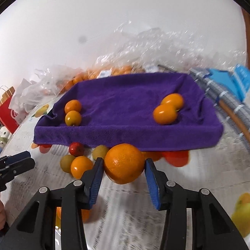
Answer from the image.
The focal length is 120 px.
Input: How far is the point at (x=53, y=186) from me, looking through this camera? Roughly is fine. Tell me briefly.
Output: It's roughly 0.14m from the lens.
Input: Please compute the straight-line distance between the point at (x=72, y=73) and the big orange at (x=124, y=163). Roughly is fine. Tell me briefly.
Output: 0.43m
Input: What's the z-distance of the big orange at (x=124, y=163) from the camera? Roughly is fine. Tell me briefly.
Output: Around 0.09m.
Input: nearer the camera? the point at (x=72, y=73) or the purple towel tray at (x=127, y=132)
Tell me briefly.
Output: Looks like the purple towel tray at (x=127, y=132).
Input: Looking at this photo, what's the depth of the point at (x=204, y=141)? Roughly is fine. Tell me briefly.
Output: About 0.13m.
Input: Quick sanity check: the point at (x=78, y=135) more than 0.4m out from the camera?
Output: No
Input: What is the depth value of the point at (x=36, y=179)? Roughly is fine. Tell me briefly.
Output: About 0.15m from the camera.
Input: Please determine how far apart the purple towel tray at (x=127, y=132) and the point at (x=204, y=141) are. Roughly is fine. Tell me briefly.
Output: Estimated: 0.10m.
